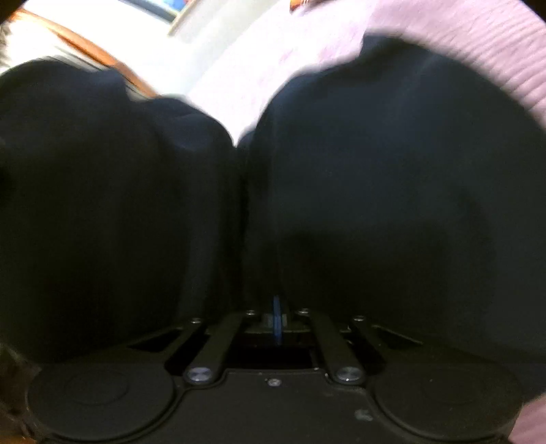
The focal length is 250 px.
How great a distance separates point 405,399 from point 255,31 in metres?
0.906

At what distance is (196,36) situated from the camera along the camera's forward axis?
1266mm

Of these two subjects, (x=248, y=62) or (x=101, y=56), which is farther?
(x=101, y=56)

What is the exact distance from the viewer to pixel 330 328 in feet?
0.267

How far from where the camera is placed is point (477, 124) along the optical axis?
0.379 ft

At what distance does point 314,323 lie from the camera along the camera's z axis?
8.7 cm

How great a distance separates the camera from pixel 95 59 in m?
1.164

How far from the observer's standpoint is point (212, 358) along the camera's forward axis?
0.210ft

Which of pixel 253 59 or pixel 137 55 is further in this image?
pixel 137 55

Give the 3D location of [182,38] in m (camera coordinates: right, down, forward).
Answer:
(-0.650, -1.394, 1.264)

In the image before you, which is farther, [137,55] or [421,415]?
[137,55]

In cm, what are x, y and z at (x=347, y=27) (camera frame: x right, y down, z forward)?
(10.3, -30.0, 25.4)

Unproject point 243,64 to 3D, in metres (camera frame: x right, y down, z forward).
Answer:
(-0.078, -0.438, 0.522)

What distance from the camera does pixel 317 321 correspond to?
0.087 m

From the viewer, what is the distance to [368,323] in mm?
83

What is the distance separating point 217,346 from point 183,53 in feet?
6.478

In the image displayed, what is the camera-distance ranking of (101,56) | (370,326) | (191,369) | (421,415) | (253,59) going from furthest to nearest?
(101,56), (253,59), (370,326), (191,369), (421,415)

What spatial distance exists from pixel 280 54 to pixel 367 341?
482 millimetres

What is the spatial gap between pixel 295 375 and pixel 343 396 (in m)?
0.014

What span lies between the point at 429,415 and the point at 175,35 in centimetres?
202.1

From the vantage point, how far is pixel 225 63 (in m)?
0.691

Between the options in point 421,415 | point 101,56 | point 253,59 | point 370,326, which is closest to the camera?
point 421,415
